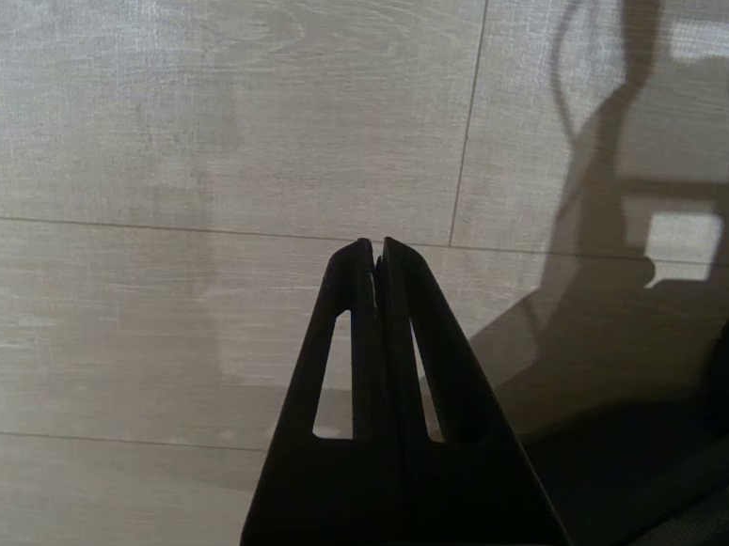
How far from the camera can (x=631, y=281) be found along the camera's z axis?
1.555 feet

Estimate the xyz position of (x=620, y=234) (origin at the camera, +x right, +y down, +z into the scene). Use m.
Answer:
(0.185, -0.028, 0.459)

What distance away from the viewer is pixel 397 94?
0.413 meters

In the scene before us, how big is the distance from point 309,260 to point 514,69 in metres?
0.192

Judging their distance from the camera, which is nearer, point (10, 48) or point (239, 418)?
point (10, 48)

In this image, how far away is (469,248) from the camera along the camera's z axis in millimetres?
459

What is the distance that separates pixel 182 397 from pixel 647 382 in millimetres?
380

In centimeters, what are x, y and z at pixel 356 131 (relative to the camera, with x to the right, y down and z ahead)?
(-0.6, -9.7, 42.1)

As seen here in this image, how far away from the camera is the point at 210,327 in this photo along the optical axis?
47.5 centimetres

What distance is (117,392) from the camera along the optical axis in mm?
497

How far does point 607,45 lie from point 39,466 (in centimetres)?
56.2

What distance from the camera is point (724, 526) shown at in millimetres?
295

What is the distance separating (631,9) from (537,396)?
0.952 feet

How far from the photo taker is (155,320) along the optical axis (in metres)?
0.471

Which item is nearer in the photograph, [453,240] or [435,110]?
[435,110]

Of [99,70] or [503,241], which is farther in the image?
[503,241]

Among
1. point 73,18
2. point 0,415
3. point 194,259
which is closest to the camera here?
point 73,18

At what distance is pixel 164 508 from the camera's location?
55.0cm

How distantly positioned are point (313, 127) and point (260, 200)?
0.064 meters

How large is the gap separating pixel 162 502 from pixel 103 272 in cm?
23.1

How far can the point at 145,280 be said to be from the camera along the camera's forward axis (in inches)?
18.03

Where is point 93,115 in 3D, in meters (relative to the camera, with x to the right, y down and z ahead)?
(-0.185, -0.108, 0.409)

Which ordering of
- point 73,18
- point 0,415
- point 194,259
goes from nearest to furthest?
point 73,18, point 194,259, point 0,415
